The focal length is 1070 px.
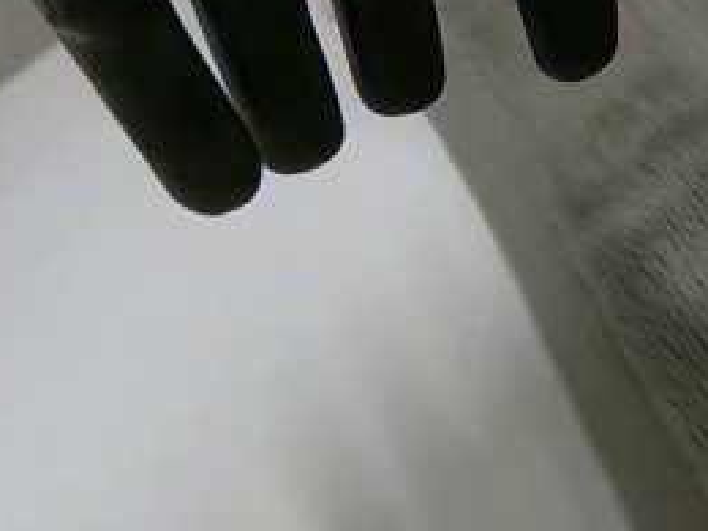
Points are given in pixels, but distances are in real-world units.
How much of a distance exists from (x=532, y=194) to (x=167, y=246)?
15.9 centimetres

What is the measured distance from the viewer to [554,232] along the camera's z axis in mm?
264

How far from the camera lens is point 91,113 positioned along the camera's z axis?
0.535 m

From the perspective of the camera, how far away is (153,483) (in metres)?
0.298

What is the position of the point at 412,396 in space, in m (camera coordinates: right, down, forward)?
(0.014, 0.031, 0.256)

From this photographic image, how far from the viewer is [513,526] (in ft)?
0.692

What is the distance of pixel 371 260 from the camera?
0.306m

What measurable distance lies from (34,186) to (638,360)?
36.3cm

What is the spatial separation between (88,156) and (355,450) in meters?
0.283

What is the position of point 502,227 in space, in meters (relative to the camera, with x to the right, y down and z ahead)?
(0.039, -0.010, 0.277)

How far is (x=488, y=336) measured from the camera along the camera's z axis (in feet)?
0.830

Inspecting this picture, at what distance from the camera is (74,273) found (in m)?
0.423

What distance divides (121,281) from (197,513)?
13.7 cm

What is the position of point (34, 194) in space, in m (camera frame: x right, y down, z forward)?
(-0.139, -0.031, 0.508)

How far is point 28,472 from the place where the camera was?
0.344 meters

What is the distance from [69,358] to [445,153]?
150 mm

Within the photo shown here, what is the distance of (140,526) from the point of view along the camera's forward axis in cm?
28.9

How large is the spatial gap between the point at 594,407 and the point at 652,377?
0.014 meters
